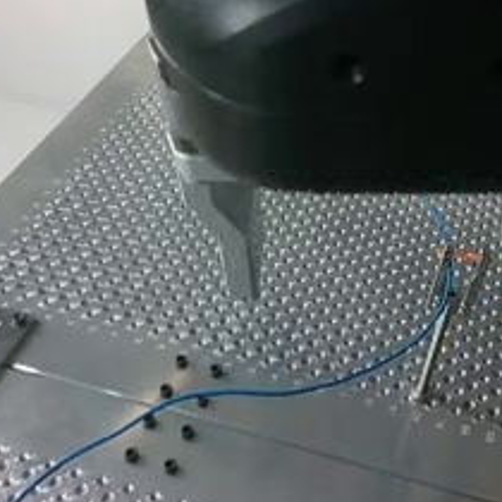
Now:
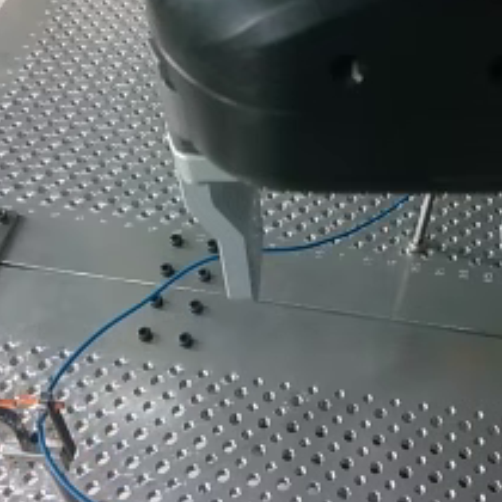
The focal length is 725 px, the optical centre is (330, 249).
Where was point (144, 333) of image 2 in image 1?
[131, 454]
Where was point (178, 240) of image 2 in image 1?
[182, 361]
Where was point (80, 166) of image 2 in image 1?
[104, 277]
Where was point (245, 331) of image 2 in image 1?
[232, 464]
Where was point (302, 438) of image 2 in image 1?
out of view
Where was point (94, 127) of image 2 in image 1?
[125, 242]
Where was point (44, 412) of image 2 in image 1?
out of view
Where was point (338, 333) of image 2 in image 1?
[326, 478]
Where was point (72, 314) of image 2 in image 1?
[66, 425]
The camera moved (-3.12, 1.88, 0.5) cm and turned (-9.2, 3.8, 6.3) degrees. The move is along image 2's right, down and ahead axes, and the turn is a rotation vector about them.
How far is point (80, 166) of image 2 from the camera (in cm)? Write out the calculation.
Match in image 1: (104, 277)
Lens distortion: small
With the camera's turn undone = (104, 277) rotated by (9.2, -3.8, -6.3) degrees = (47, 188)
Parallax in x = 47 - 80 = -33 px
Pixels from centre = 47 - 330 = -283 px
Depth = (focal length * move right - pixels from centre * move ahead) / parallax = (725 * (-3.12) - (-283) * 0.5) / (-33) = (-2262 - (-141.5)) / (-33) = -2120.5 / (-33) = 64.3 cm
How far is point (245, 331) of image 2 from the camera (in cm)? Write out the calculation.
Match in image 1: (232, 464)
Lens distortion: small
With the camera's turn undone = (232, 464) rotated by (9.2, -3.8, -6.3) degrees = (204, 355)
Parallax in x = 204 - 245 = -41 px
Pixels from centre = 204 - 330 = -126 px
Depth = (focal length * move right - pixels from centre * move ahead) / parallax = (725 * (-3.12) - (-126) * 0.5) / (-41) = (-2262 - (-63)) / (-41) = -2199 / (-41) = 53.6 cm
